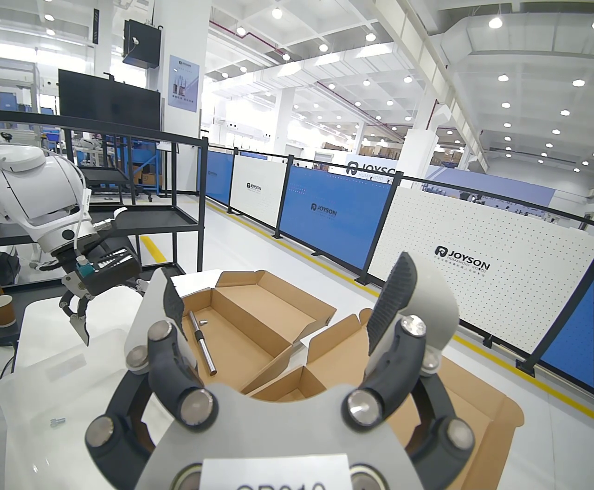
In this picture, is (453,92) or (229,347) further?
(453,92)

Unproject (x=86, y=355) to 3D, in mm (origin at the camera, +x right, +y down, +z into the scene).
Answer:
(-396, 213, 413)

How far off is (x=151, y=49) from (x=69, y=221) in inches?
132.97

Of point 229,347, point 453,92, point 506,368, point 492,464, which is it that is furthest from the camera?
point 453,92

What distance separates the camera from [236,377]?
1.580 ft

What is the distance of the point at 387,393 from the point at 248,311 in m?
0.604

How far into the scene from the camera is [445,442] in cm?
5.8

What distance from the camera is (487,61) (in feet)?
9.561

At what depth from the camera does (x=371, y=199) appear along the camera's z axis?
1980mm

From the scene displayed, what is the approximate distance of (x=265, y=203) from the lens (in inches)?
117.83

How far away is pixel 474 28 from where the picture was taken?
91.63 inches

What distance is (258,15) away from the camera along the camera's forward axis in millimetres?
3173

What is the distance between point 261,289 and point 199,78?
301.4 centimetres

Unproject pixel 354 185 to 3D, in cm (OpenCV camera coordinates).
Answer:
(58.5, -54.4, 207.8)

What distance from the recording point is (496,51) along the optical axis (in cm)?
265.5

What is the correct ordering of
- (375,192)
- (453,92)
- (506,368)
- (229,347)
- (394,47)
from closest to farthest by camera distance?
(229,347)
(506,368)
(375,192)
(394,47)
(453,92)

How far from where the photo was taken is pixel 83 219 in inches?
12.49

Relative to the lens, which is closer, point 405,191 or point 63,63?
point 405,191

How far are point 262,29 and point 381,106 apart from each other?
3200mm

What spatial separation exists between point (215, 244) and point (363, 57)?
374.3cm

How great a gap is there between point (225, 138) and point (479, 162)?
656.7cm

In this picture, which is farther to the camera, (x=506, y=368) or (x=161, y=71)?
(x=161, y=71)

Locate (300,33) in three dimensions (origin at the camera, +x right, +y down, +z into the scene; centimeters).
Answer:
(16.2, -350.1, 346.9)
